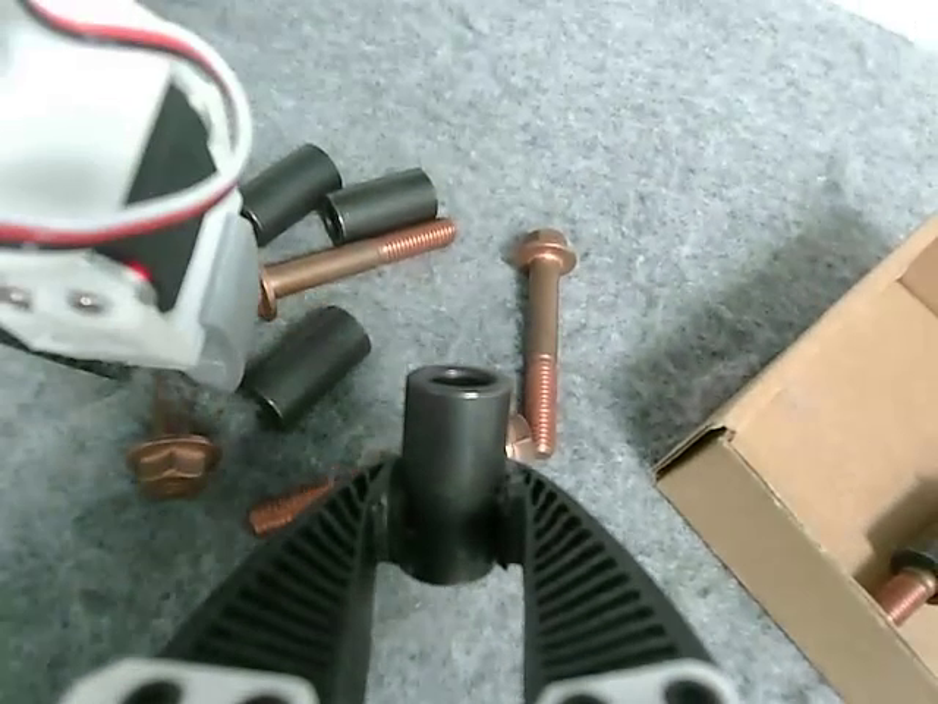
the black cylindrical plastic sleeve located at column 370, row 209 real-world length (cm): 4
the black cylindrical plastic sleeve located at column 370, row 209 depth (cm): 20
